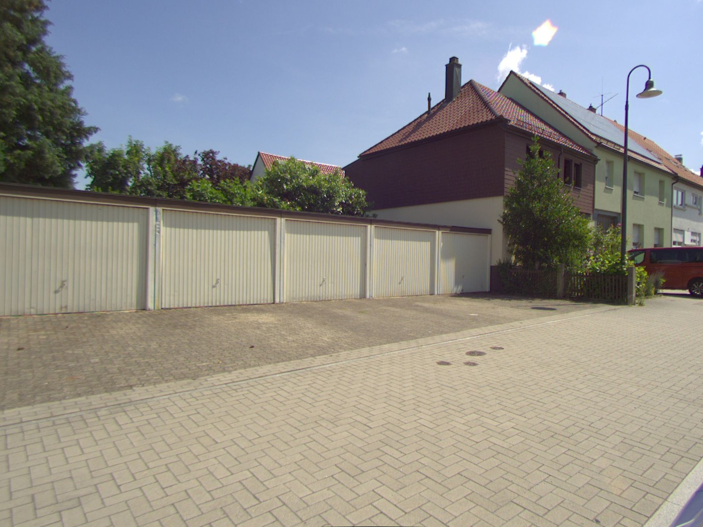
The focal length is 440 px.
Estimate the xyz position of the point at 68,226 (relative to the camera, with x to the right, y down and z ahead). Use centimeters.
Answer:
(-552, -70, 884)

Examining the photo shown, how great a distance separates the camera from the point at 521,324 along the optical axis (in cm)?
856

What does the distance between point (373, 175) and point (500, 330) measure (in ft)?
51.7

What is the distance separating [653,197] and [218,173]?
29.2 metres

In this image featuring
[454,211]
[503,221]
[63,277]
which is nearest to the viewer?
[63,277]

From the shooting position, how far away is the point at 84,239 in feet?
29.5

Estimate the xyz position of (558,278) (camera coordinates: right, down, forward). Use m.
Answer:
(7.10, 0.49, 14.59)

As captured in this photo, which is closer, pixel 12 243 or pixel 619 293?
pixel 12 243

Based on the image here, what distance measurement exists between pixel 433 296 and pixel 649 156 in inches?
789

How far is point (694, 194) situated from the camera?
29971 mm

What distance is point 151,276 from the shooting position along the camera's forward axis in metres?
9.66

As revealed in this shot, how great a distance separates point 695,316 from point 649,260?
7962 millimetres

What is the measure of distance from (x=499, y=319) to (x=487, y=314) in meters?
0.67

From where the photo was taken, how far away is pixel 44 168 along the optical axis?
1263 cm

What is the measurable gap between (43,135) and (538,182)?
15767mm

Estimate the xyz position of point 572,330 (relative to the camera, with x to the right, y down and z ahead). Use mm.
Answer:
(4229, 1228, 8126)

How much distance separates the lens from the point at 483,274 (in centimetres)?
1648

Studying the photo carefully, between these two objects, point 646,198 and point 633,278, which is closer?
point 633,278

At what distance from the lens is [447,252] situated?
49.9ft

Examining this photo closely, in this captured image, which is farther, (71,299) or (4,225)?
(71,299)

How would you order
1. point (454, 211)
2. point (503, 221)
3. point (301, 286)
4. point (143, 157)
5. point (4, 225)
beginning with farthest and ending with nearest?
1. point (143, 157)
2. point (454, 211)
3. point (503, 221)
4. point (301, 286)
5. point (4, 225)

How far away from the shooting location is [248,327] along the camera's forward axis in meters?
7.90

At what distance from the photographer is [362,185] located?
23465mm
